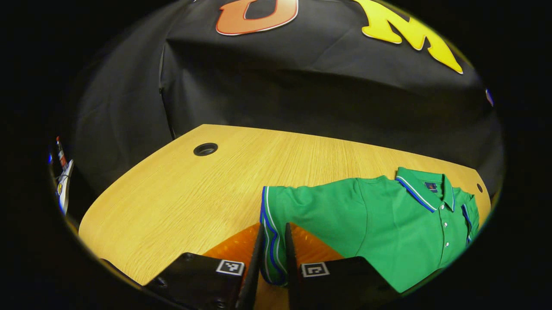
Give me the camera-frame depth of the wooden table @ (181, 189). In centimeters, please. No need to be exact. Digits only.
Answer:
17
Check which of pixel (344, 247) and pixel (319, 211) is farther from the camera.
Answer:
pixel (319, 211)
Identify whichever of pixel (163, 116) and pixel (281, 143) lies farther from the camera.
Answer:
pixel (163, 116)
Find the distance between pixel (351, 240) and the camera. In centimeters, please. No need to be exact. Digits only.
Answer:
10
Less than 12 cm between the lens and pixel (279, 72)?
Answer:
No
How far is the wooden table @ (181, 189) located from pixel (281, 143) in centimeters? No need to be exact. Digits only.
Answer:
22
